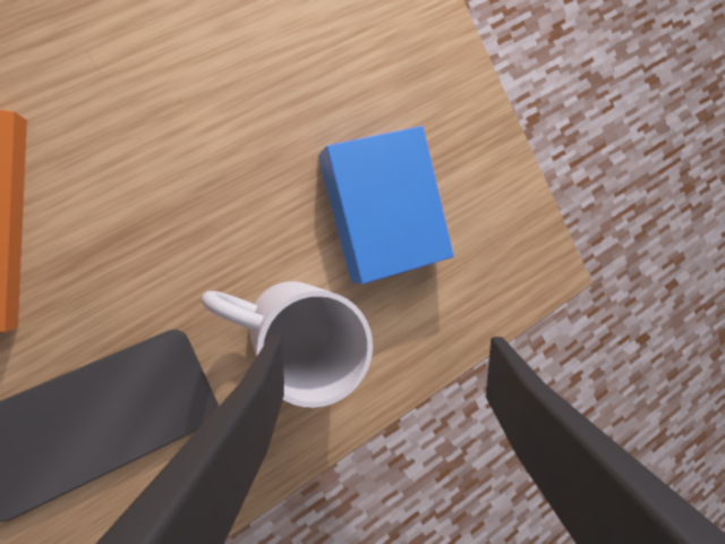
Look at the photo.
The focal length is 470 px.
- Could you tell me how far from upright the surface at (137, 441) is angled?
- 90 deg.
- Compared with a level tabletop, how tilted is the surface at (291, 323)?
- 0 deg.
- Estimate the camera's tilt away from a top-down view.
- 16 deg.
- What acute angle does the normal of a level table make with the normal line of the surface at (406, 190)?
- 0 deg.
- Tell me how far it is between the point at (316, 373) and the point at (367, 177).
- 14.7 cm.
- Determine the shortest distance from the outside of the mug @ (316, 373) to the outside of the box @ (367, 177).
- 2.5 cm.
